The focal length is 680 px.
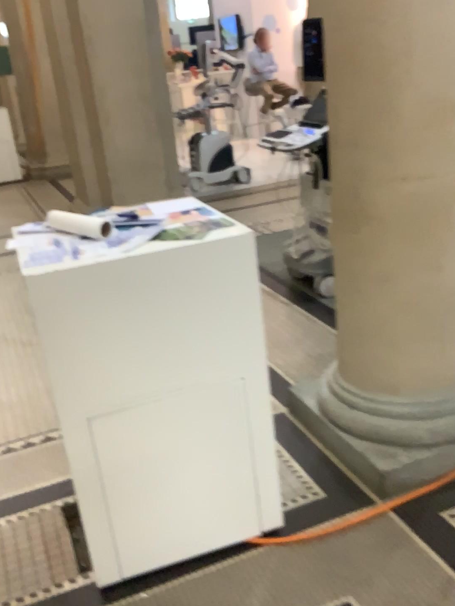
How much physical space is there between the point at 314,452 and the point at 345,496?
0.27 m

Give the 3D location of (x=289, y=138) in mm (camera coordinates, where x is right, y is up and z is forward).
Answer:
(352, 931, 3866)

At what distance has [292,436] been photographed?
263cm

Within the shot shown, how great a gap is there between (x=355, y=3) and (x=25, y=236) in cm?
118

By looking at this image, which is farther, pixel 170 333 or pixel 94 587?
pixel 94 587

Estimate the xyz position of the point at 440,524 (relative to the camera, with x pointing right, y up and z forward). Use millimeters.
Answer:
(671, -699, 2094)

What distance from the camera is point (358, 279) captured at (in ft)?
7.49

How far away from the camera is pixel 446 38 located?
1.92 metres

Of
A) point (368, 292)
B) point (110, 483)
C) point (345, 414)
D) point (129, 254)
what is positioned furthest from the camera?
point (345, 414)

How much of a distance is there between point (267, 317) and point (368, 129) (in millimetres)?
1871

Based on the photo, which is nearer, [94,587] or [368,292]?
[94,587]

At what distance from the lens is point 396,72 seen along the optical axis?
1969 millimetres

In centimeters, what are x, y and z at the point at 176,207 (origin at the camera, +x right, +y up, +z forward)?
(-16, 29, 211)

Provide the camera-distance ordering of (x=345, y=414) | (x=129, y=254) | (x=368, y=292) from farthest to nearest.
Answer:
1. (x=345, y=414)
2. (x=368, y=292)
3. (x=129, y=254)

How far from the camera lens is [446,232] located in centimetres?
213

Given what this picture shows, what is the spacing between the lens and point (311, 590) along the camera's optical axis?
1.89 metres

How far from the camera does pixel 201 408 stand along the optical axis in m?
1.90

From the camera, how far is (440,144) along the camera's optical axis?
203 cm

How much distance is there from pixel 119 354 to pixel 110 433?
0.23 metres

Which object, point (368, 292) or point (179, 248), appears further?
point (368, 292)

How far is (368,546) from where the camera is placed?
2.04 metres

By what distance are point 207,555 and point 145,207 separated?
110cm

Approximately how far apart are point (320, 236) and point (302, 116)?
0.71 metres
